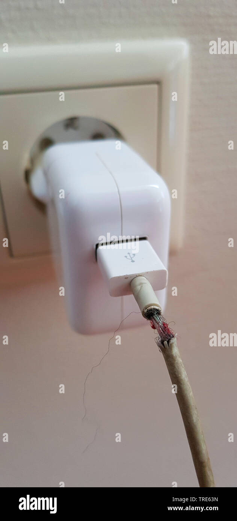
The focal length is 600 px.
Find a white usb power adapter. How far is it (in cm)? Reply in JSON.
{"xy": [105, 220], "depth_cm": 13.6}
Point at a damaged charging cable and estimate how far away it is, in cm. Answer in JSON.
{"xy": [176, 378], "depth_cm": 11.7}
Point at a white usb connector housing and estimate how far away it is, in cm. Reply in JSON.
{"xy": [130, 265], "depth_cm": 13.3}
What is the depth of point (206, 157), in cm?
18.1
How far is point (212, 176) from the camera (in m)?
0.185
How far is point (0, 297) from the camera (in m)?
0.189
